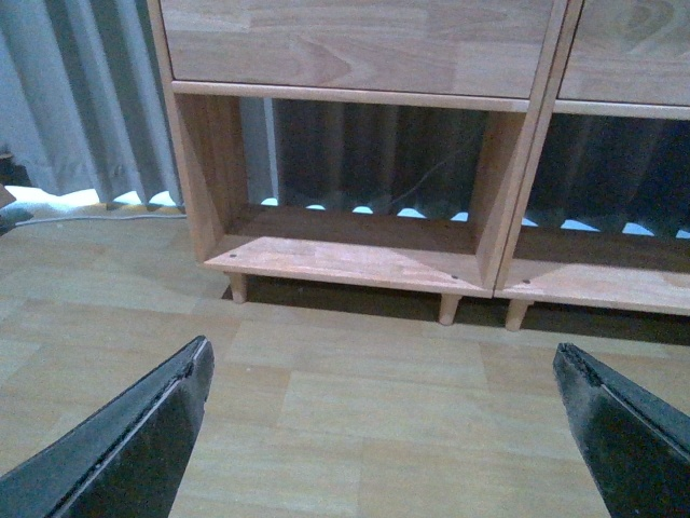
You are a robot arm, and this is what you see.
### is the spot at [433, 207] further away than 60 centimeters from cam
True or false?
True

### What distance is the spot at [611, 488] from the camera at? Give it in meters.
0.083 meters

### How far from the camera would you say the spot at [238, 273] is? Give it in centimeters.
93.7 centimeters

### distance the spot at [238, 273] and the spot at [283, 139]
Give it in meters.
0.390 meters

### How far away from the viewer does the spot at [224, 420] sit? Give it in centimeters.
72.2 centimeters

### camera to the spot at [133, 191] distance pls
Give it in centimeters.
137.5 centimeters

